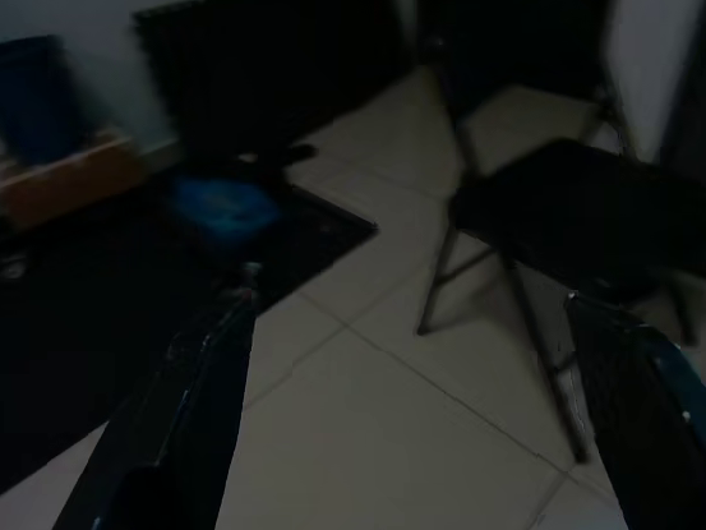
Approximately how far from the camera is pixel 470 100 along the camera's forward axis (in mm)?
810

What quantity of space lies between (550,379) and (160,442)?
35.23 inches

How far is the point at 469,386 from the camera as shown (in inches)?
41.40

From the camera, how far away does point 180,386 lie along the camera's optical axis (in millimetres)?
75

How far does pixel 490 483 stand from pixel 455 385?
21.2cm

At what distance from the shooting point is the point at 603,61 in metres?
0.943

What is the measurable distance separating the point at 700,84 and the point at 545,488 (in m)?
0.822

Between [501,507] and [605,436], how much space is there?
0.894m

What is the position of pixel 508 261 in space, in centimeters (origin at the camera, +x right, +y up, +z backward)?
(26.4, 0.7, -85.2)

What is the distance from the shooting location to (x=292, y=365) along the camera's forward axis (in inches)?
45.31

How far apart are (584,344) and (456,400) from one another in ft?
3.199

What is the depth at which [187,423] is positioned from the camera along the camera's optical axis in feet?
0.235

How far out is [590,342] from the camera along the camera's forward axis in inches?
3.90

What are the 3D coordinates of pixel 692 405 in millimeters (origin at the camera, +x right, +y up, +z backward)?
(49, -20, -71)

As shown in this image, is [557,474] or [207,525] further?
[557,474]

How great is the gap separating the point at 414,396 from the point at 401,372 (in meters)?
0.068

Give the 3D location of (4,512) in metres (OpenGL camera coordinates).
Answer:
(-0.632, -0.449, -0.954)

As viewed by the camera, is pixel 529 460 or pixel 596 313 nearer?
pixel 596 313

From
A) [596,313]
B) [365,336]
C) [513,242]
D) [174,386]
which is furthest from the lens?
[365,336]

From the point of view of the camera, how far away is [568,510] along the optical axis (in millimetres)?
854

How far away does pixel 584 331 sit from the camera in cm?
10.2

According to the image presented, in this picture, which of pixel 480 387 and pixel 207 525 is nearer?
pixel 207 525

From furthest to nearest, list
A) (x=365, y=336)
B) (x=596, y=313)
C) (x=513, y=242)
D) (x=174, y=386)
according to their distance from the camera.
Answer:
(x=365, y=336) > (x=513, y=242) > (x=596, y=313) > (x=174, y=386)
